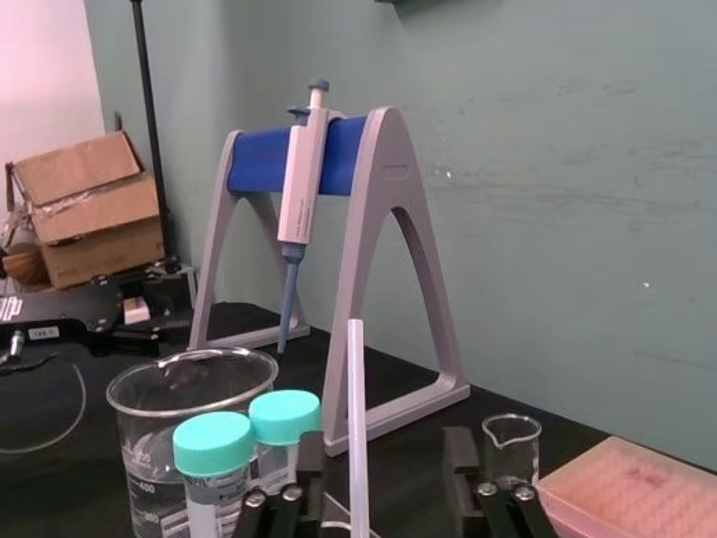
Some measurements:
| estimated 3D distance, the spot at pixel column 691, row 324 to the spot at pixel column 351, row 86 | 0.690 m |
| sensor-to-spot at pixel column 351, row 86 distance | 1.018 m |
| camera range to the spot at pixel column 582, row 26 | 0.662 m |
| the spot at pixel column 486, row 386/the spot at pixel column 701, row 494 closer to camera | the spot at pixel column 701, row 494 |
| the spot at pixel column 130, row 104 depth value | 2.109 m |
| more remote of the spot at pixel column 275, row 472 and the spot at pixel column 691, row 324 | the spot at pixel column 691, row 324 |
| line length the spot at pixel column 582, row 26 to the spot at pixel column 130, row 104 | 1.894 m |
